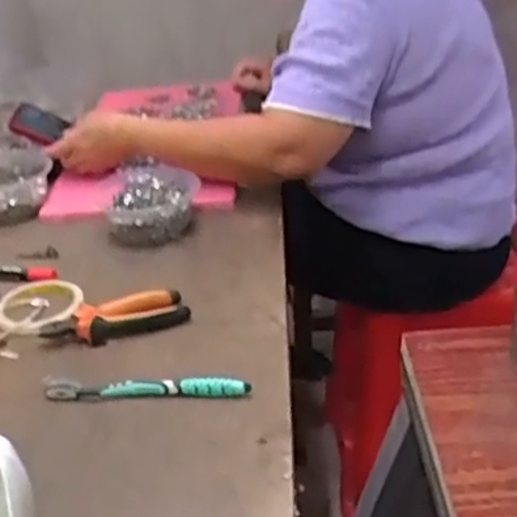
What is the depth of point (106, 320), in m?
0.790
